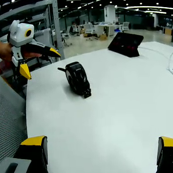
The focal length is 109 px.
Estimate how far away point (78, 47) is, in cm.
329.5
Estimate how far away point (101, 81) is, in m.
0.373
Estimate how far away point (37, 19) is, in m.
1.510
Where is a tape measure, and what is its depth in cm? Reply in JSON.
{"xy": [78, 77], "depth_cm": 29.3}
